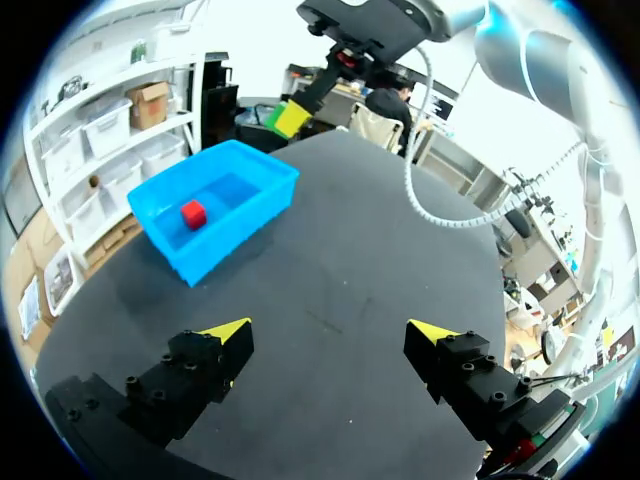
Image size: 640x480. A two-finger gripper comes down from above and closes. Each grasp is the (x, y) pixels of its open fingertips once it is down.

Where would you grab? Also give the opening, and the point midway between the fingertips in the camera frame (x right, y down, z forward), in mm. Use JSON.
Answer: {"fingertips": [[172, 220], [218, 214]], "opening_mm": 78, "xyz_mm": [-207, -42, 278]}

